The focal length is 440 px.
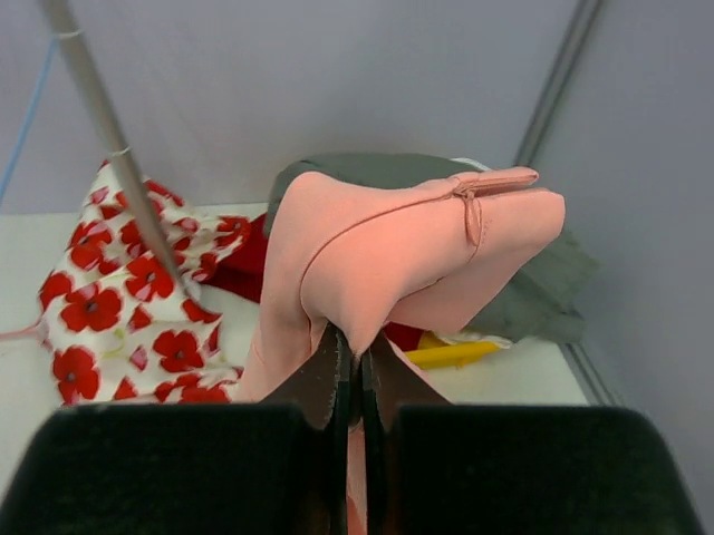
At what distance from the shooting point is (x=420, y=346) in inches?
21.86

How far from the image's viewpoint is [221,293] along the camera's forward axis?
625 mm

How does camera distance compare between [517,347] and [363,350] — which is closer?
[363,350]

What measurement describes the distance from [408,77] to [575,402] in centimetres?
50.8

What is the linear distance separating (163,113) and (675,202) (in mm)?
675

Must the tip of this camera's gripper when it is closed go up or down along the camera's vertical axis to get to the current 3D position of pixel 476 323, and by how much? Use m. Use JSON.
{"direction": "down", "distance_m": 0.042}

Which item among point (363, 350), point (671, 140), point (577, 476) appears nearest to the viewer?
point (577, 476)

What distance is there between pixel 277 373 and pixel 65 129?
25.31 inches

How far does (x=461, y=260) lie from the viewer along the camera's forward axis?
0.404ft

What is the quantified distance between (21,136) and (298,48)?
1.331ft

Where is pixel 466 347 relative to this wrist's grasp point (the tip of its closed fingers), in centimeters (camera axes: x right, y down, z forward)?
(13.0, 7.2, 38.3)

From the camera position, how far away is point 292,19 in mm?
558

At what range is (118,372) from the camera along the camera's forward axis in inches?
17.51

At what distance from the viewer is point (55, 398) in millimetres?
501

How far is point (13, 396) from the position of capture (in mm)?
498

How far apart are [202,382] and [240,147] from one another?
0.37m

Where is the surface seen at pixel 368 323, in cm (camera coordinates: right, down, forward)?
(0.2, 1.4, 11.5)

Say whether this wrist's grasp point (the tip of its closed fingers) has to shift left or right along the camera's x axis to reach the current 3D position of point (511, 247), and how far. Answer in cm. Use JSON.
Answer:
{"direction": "right", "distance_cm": 4.5}

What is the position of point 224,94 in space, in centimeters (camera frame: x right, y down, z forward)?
(-19.3, -25.2, 61.3)

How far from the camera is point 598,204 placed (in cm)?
62.5

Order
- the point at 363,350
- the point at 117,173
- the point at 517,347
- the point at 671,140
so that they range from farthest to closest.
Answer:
1. the point at 517,347
2. the point at 671,140
3. the point at 117,173
4. the point at 363,350

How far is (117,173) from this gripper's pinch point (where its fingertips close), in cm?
38.0

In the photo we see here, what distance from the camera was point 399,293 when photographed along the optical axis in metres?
0.12

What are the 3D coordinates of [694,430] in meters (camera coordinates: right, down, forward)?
(0.386, 0.184, 0.501)

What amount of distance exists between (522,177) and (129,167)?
41.5 cm

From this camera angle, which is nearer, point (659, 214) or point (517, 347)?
point (659, 214)

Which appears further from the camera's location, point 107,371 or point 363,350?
point 107,371
